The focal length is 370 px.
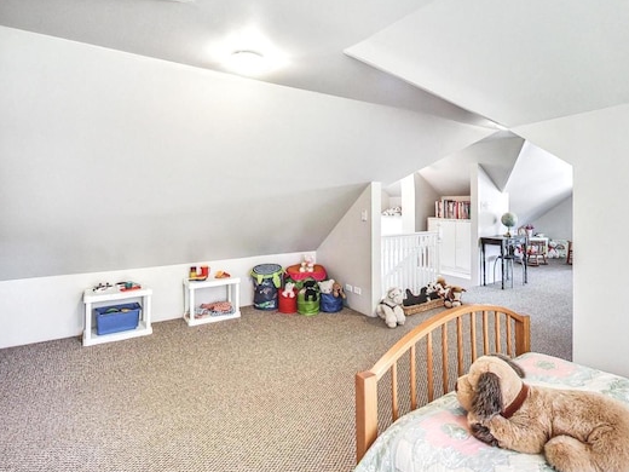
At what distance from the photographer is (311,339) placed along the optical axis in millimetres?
3806

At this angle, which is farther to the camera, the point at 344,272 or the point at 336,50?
the point at 344,272

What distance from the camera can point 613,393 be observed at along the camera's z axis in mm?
1551

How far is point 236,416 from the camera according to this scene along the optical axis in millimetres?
2459

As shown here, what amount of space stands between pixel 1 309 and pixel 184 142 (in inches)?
101

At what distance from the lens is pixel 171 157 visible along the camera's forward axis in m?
3.01

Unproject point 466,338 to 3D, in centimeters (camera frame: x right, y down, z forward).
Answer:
(153, 103, 367)

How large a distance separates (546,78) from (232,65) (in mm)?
1861

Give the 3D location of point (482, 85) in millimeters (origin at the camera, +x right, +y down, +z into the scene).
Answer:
(1081, -967, 2338)

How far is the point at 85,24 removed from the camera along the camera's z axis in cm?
191

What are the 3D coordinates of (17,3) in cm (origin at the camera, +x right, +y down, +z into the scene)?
(-130, -103, 173)

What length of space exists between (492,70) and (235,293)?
364 centimetres

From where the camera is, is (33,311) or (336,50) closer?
(336,50)

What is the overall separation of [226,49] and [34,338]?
351 centimetres

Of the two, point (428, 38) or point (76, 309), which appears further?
point (76, 309)

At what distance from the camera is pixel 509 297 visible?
519 centimetres

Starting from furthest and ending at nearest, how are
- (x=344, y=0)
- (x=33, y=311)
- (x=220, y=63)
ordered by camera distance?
(x=33, y=311)
(x=220, y=63)
(x=344, y=0)

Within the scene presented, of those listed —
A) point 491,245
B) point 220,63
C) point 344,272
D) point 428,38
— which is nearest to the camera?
point 428,38

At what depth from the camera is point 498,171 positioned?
18.2 feet

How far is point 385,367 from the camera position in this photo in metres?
1.51

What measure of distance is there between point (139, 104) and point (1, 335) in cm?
284

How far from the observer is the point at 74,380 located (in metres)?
3.06

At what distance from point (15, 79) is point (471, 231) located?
18.5ft
